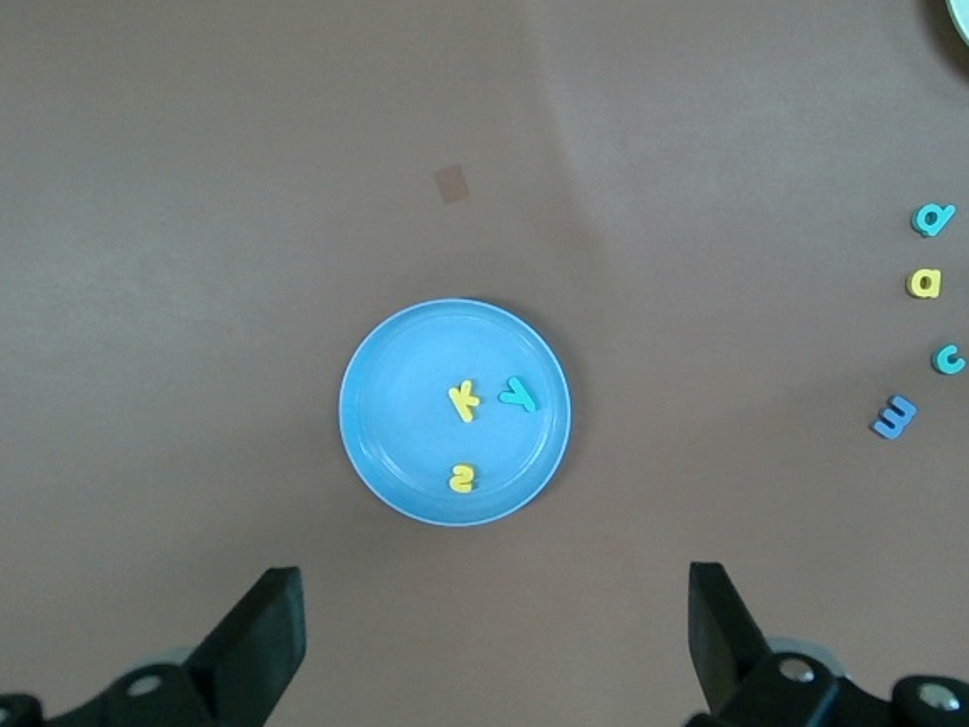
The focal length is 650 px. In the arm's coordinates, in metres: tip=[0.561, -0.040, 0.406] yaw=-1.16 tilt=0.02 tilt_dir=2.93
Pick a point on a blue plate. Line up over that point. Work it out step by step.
Blue plate: pixel (446, 470)
Going straight down, the gripper lands at: (535, 352)
Gap right in the image ≈ -0.082 m
Gap up in the image ≈ -0.105 m
Image right, in the arm's axes = (cos(yaw), sin(yaw)) = (cos(-1.16), sin(-1.16)) = (0.399, -0.917)
Image up, in the arm's axes = (-sin(yaw), cos(yaw)) = (0.917, 0.399)
Move = gap right × image right + gap up × image up = -0.082 × (0.399, -0.917) + (-0.105) × (0.917, 0.399) = (-0.129, 0.033) m
New position = tip + move = (0.561, -0.040) + (-0.129, 0.033) = (0.432, -0.007) m
Distance to move = √((-0.129)² + 0.033²) = 0.133 m
Lined up already (within 0.02 m)? 0.133 ≥ 0.02, so no
